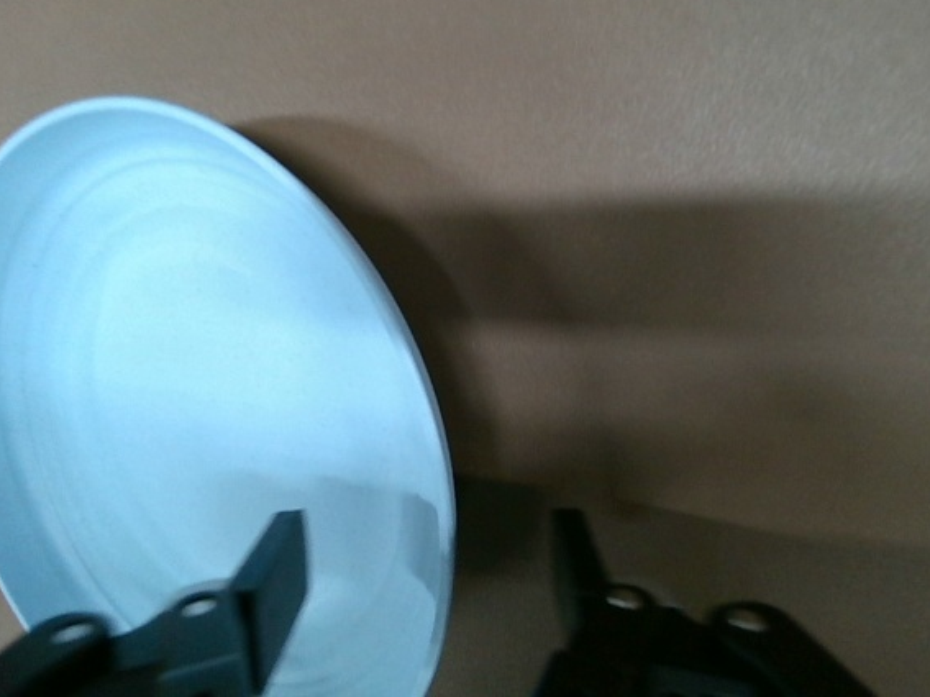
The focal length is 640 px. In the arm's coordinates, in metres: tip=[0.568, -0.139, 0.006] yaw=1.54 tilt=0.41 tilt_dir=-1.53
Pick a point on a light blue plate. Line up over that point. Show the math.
Light blue plate: at (179, 359)
Spot straight below the gripper: (436, 528)
Offset right in the image ≈ -0.091 m
Offset up in the image ≈ 0.037 m
Image right, in the arm's axes = (cos(yaw), sin(yaw)) = (cos(1.54), sin(1.54)) = (0.031, 1.000)
Image up, in the arm's axes = (-sin(yaw), cos(yaw)) = (-1.000, 0.031)
Move = offset right × image right + offset up × image up = -0.091 × (0.031, 1.000) + 0.037 × (-1.000, 0.031) = (-0.040, -0.090) m
Goal = tip + move = (0.568, -0.139) + (-0.040, -0.090) = (0.528, -0.229) m
Distance to move = √((-0.040)² + (-0.090)²) = 0.098 m
Lined up before the move (within 0.02 m)? 0.098 ≥ 0.02, so no
